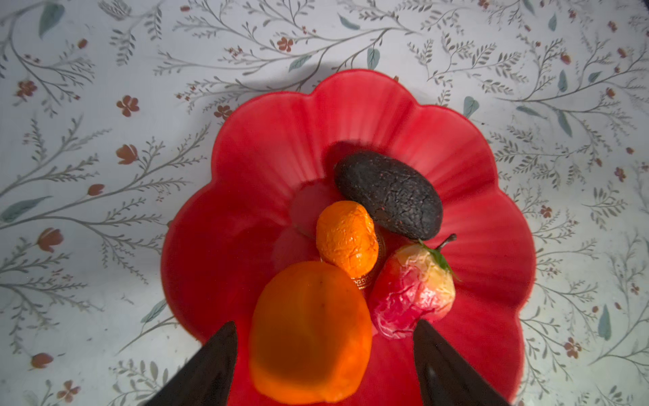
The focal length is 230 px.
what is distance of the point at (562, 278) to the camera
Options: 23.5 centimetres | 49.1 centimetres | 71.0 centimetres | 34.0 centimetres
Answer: 23.5 centimetres
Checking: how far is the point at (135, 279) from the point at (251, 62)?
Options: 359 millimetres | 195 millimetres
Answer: 195 millimetres
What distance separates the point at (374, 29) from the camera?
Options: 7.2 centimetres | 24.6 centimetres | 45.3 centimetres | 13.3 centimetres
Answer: 24.6 centimetres
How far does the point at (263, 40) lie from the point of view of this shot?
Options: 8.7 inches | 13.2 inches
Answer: 8.7 inches
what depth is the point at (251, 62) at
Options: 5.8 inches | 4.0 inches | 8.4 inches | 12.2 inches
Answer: 8.4 inches
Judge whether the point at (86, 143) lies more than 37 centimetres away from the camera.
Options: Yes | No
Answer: No
